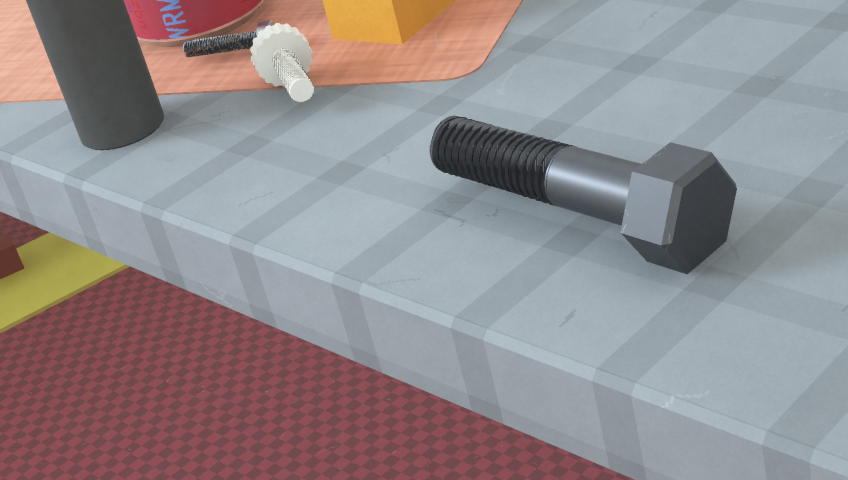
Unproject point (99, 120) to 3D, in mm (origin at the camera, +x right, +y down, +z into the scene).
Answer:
(-103, -38, 454)

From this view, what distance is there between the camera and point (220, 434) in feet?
5.874

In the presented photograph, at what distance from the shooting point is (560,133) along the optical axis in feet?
1.323

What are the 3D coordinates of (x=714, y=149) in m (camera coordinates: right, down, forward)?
(0.076, -0.024, 0.377)

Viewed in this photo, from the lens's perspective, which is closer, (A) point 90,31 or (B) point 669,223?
(B) point 669,223

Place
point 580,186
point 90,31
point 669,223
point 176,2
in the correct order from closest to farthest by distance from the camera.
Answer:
point 669,223
point 580,186
point 90,31
point 176,2

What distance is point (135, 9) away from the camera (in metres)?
0.515

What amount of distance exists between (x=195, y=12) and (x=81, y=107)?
0.074 metres

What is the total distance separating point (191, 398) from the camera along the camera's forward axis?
187.0 centimetres

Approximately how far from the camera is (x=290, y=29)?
464 mm

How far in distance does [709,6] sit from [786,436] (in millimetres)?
207

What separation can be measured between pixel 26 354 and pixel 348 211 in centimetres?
175.6

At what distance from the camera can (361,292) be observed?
1.179ft

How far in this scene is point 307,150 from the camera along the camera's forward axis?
429mm

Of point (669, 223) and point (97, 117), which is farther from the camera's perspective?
point (97, 117)

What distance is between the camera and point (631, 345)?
31.4cm

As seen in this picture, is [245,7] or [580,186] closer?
[580,186]

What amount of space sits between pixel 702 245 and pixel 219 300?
15.2 centimetres

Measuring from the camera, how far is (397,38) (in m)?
0.478

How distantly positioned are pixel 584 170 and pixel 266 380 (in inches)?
61.20

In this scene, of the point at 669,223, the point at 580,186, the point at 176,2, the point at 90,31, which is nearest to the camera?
the point at 669,223

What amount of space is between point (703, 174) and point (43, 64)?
0.983 feet

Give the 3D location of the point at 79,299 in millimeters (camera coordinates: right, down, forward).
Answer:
(-516, 89, 2151)
